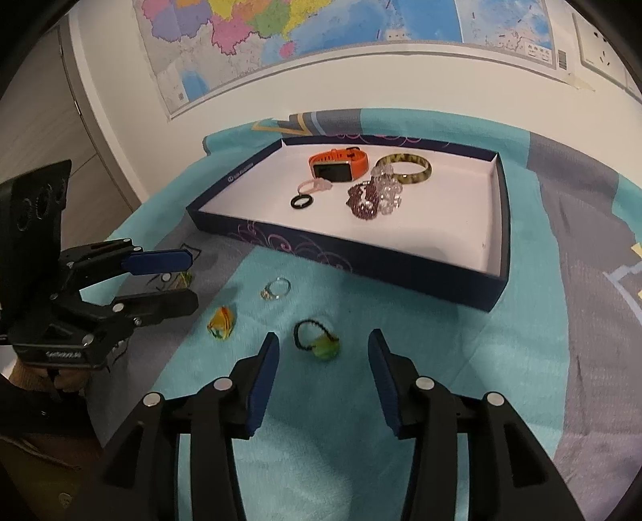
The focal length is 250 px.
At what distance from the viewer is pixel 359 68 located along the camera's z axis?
26.8 cm

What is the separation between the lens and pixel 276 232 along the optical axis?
178 millimetres

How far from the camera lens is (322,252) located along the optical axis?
0.548ft

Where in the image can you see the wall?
(361, 81)

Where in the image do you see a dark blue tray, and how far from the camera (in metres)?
[498,224], 0.153 metres

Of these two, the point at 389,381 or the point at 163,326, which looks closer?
the point at 389,381

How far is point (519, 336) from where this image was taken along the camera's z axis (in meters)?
0.107

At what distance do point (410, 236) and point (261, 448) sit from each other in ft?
0.566

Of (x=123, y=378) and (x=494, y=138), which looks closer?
(x=123, y=378)

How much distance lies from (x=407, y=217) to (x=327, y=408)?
6.13 inches

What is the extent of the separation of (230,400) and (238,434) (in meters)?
0.012

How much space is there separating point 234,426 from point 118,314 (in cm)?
9.2

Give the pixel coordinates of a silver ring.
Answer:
[277,289]

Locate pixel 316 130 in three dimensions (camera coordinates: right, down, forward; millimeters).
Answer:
(-10, -256, 373)

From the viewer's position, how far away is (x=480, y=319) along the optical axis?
0.122 m

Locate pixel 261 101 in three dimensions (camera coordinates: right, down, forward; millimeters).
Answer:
(-124, -354, 391)

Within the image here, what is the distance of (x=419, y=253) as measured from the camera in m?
0.164

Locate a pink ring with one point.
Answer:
(315, 186)

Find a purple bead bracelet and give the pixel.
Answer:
(363, 200)

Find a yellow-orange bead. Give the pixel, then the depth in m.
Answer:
(222, 322), 0.155 m

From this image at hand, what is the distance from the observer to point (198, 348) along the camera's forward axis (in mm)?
155

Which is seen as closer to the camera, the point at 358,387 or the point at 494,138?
the point at 358,387

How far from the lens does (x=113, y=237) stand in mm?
350
